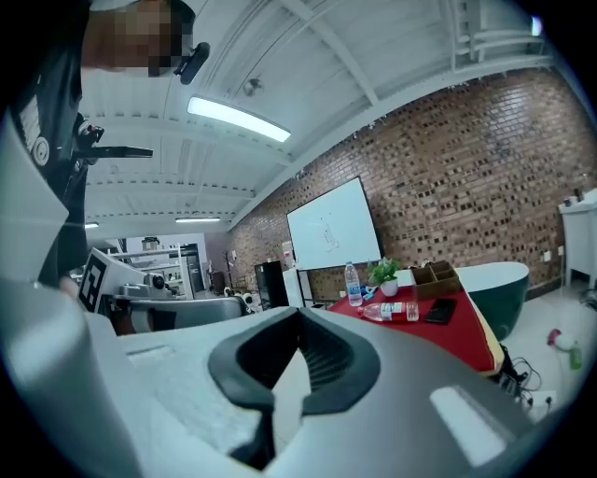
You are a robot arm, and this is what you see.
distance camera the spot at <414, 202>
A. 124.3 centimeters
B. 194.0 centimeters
A

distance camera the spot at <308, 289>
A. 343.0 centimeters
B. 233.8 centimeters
B

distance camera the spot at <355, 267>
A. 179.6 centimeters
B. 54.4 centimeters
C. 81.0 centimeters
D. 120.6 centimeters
A

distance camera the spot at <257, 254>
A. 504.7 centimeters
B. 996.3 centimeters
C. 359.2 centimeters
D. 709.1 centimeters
C

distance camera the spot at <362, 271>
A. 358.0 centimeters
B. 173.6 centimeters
B

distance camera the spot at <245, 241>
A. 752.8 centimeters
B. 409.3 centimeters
B

